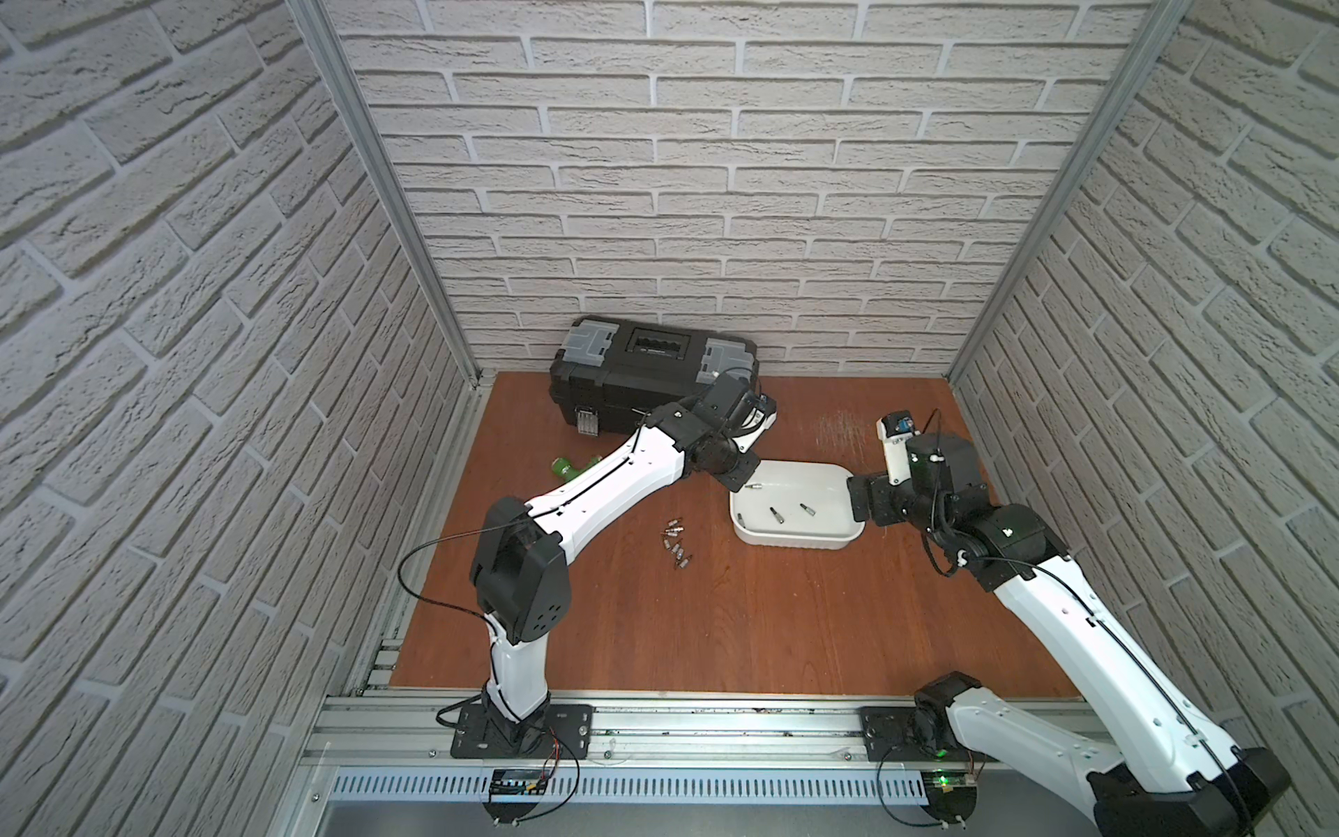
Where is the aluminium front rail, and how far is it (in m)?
(672, 751), 0.741 m
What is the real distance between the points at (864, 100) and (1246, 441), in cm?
69.1
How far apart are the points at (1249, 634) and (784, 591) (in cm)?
58.3
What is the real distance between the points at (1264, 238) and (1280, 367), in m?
0.151
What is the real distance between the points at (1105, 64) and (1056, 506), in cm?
71.2
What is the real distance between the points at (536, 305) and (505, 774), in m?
0.859
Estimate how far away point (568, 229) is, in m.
0.974
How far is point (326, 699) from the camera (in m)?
0.783
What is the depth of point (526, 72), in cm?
77.3
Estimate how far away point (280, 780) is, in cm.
69.6
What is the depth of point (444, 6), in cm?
71.3
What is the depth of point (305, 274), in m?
0.713
